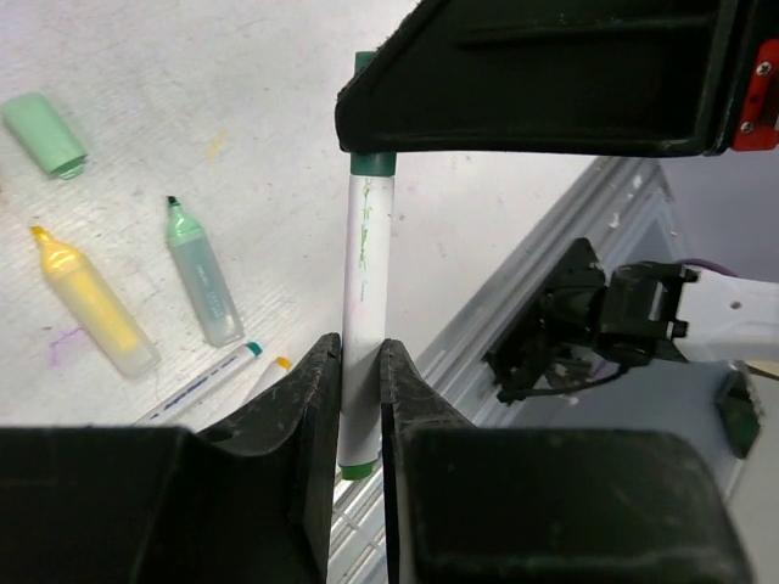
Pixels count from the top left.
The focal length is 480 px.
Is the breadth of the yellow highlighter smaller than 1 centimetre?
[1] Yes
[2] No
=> [2]
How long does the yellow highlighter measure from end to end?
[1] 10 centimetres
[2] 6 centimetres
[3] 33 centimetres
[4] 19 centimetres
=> [1]
